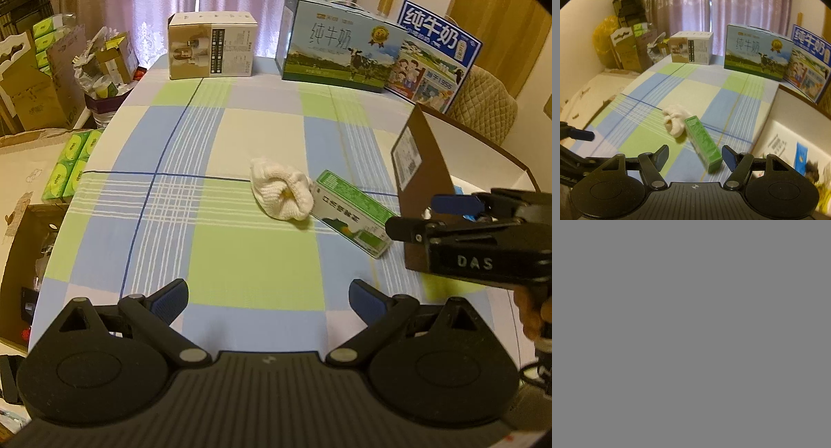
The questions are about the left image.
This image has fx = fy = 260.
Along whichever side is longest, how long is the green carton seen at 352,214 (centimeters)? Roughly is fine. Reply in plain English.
Judging from the image, the green carton seen at 352,214 is about 11 cm long.
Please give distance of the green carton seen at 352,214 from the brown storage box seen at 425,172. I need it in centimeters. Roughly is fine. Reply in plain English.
The segment joining the green carton seen at 352,214 and the brown storage box seen at 425,172 has a length of 13 cm.
